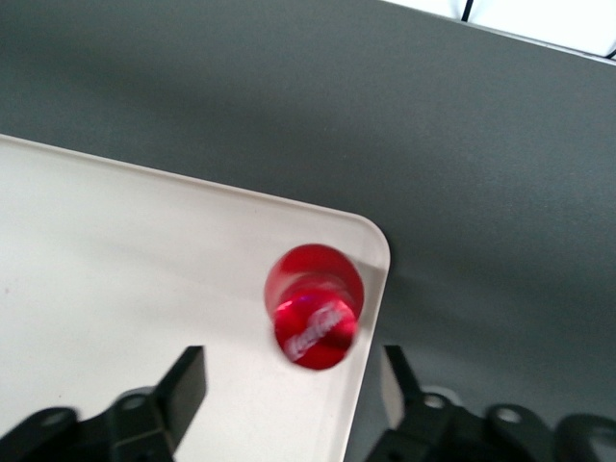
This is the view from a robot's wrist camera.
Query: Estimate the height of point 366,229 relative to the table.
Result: 0.0 centimeters
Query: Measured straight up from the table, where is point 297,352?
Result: 13.4 centimeters
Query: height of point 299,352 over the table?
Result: 13.4 centimeters
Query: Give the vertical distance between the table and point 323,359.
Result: 13.3 centimeters
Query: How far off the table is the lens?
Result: 30.7 centimeters
